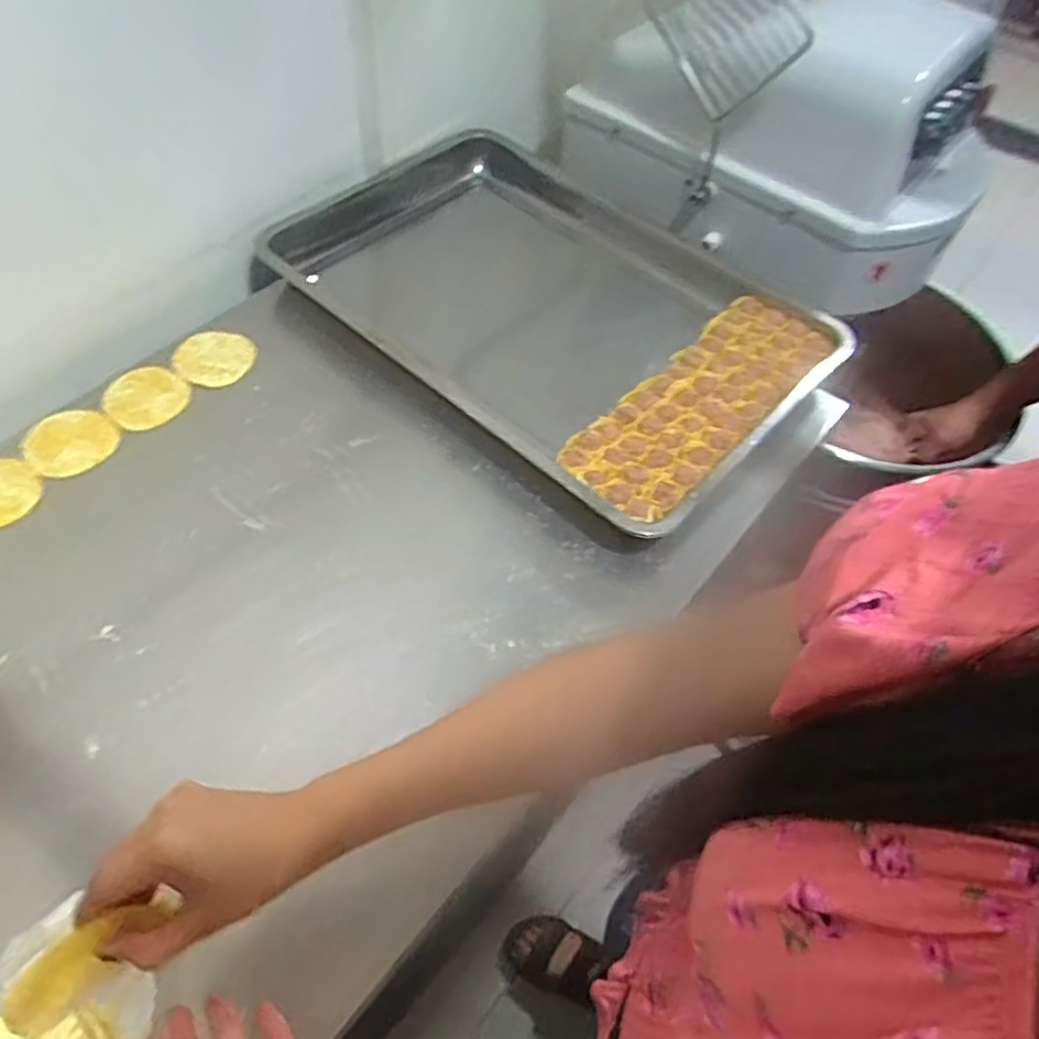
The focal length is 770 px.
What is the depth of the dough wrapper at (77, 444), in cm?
76.4
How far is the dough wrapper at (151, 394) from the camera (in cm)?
80.1
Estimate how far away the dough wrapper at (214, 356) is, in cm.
84.2
